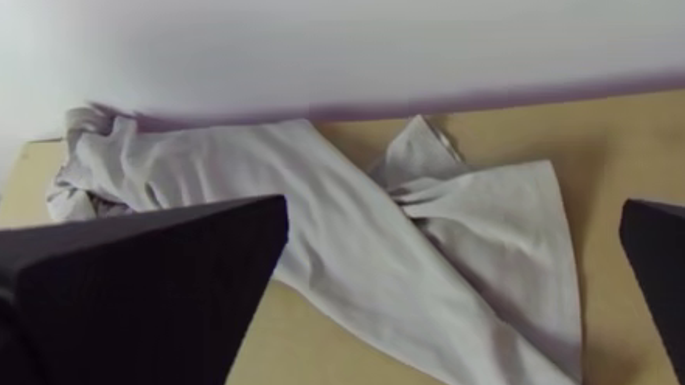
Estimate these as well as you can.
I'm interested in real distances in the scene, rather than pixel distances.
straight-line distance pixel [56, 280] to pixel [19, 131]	84 centimeters
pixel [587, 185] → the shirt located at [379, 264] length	17 centimeters
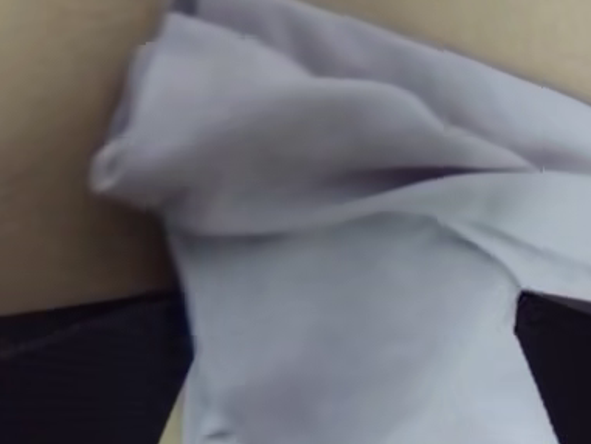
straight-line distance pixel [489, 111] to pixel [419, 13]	4 centimeters
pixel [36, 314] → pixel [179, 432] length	5 centimeters
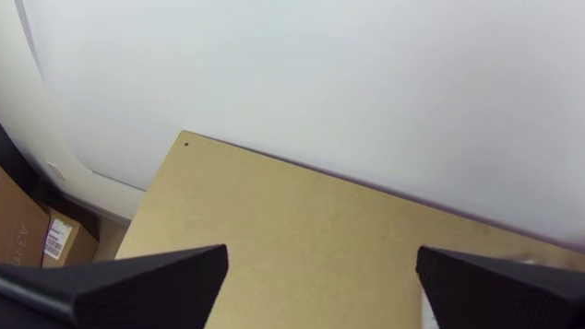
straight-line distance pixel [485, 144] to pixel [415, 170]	13 centimeters
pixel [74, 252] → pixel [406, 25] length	132 centimeters
